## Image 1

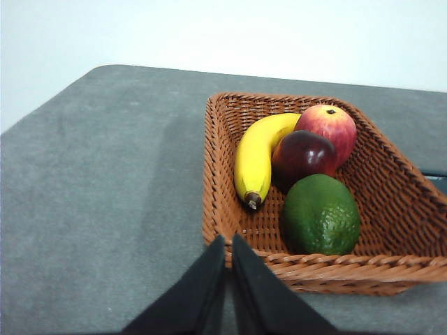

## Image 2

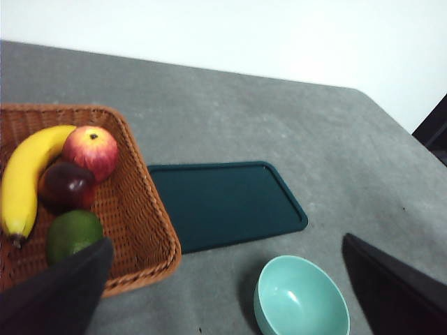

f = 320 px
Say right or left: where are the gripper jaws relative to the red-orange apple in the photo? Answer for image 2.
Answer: right
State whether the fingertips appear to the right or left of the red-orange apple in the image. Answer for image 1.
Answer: left
